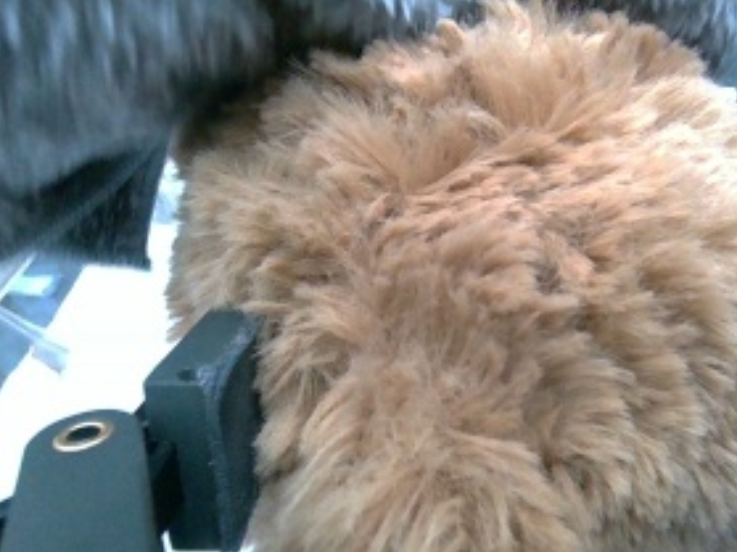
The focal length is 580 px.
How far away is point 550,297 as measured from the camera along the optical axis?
0.225ft

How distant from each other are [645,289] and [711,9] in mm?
71

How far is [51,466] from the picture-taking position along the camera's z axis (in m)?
0.064

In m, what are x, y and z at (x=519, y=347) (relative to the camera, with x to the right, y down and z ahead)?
(0.019, 0.009, 0.070)

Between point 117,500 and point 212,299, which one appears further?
point 212,299

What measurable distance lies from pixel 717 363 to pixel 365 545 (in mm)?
50

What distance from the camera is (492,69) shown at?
7.5 centimetres

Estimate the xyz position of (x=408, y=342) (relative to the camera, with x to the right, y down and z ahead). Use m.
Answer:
(0.005, 0.008, 0.073)

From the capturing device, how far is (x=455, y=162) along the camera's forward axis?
2.96 inches

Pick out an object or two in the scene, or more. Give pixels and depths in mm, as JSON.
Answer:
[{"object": "fur", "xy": [497, 352], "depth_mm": 70}]

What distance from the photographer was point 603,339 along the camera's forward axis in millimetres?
69

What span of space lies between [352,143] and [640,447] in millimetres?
54

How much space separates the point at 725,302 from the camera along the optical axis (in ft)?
0.224

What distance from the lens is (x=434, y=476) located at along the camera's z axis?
6.9 cm

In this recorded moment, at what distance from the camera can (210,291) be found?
3.37 inches

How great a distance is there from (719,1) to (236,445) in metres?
0.117
